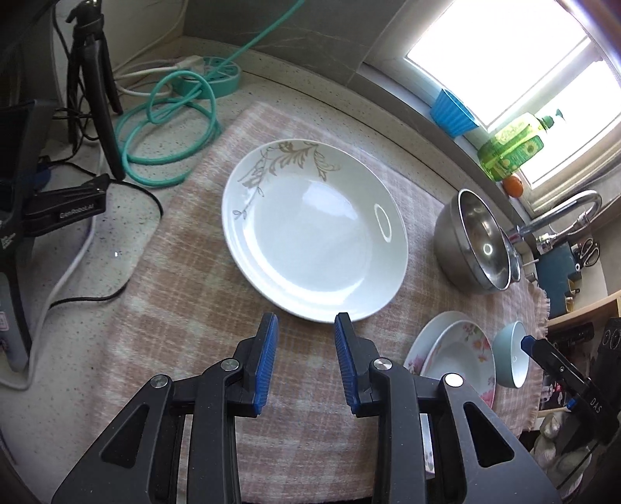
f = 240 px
Straight-line distance, point (x=223, y=289) to point (x=171, y=308) in cm?
=> about 4.4 centimetres
Looking at this photo, what's the depth of point (x=155, y=120) in cm?
=> about 21.1 centimetres
Can you measure point (x=433, y=283) to point (x=284, y=224) in cm?
=> about 19.9 centimetres
Which is further off, point (x=433, y=283) or point (x=171, y=308)?
=> point (x=433, y=283)
How far is point (x=151, y=94) from me, looking through this camera in cm?
=> about 17.1 centimetres
Judging from the image, how far is point (x=361, y=190) from point (x=151, y=94) in cm?
=> about 26.1 centimetres
